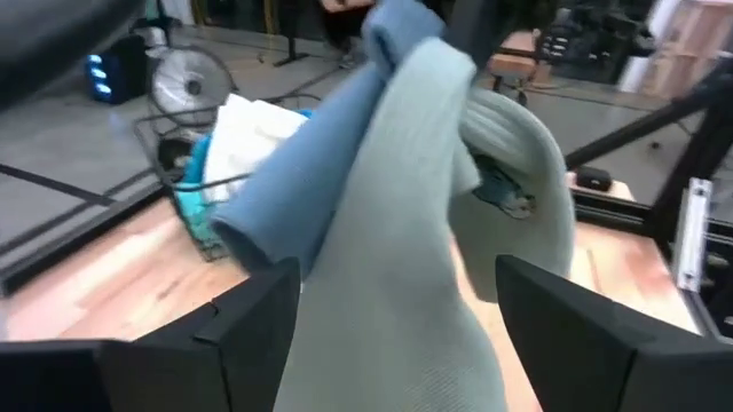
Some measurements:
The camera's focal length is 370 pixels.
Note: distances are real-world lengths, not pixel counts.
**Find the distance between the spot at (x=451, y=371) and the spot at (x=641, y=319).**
0.07 metres.

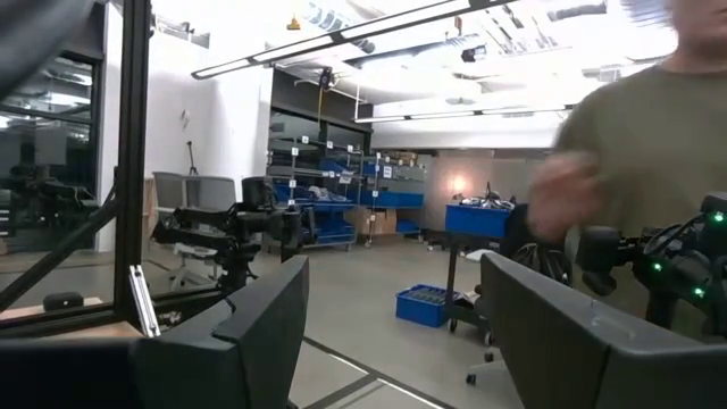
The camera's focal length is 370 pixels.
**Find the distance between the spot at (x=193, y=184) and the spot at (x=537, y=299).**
3.32 metres.

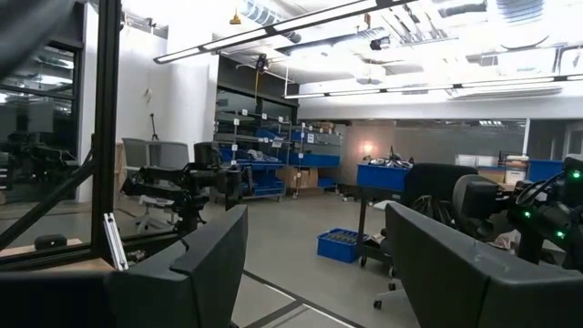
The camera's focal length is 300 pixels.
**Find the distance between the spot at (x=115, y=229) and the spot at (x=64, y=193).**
0.14 metres.

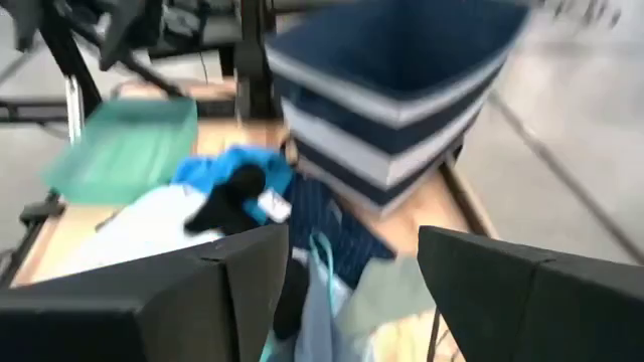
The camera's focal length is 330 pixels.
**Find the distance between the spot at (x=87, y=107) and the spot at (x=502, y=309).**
0.84 metres.

